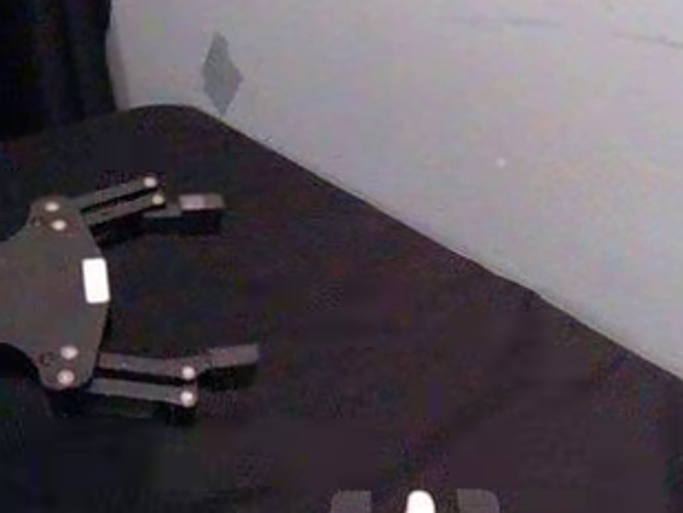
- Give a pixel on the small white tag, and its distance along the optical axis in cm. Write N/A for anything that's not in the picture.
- (93,281), 33.0 centimetres
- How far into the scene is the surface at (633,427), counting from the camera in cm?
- 44.3 centimetres.
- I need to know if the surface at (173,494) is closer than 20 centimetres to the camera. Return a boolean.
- False
